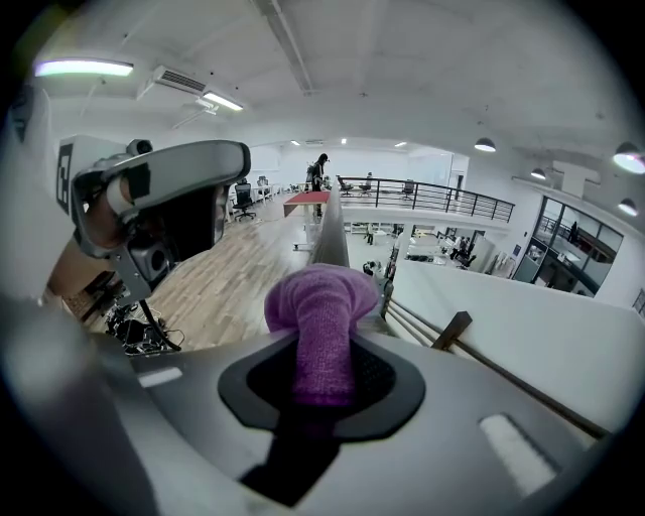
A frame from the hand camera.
1. Along the viewing direction, how far away is point <219, 310>? Tell me briefly.
I'd estimate 1.31 metres.
2. Along the viewing direction, how far away is point <269, 257>? Tell me briefly.
I'd estimate 2.25 metres.
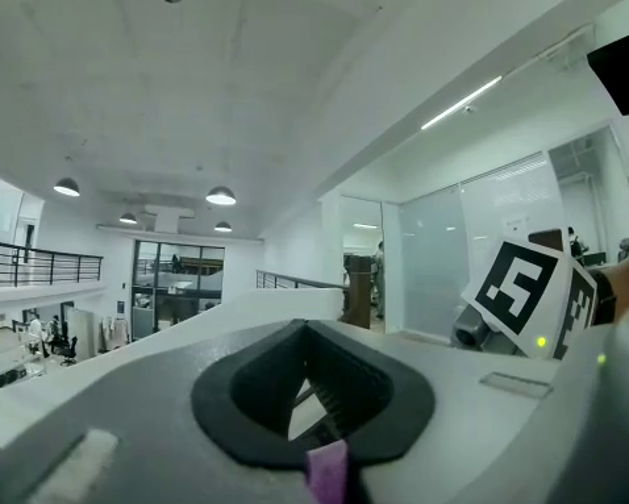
3. Along the viewing direction, how far away is point <338, 170>? Tell me briefly.
I'd estimate 1.89 metres.
4. Along the viewing direction, how far away is point <220, 183>? Tell me briefly.
I'd estimate 4.88 metres.
